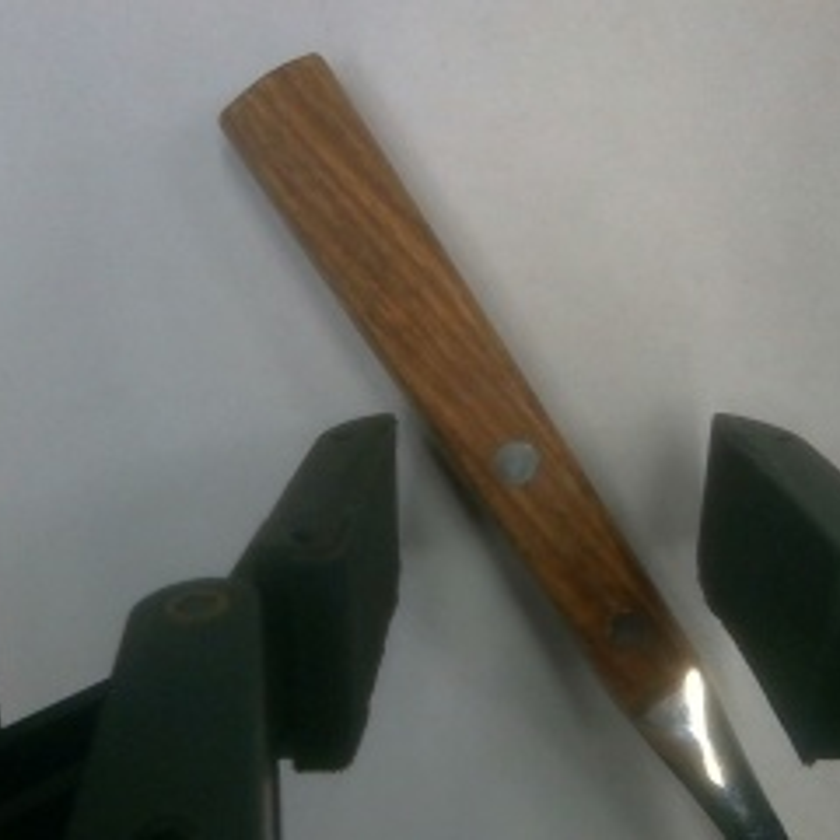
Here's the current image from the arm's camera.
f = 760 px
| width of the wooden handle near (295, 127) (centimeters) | 1.4 |
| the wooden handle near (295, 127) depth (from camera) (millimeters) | 102 |
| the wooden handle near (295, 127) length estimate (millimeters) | 98 |
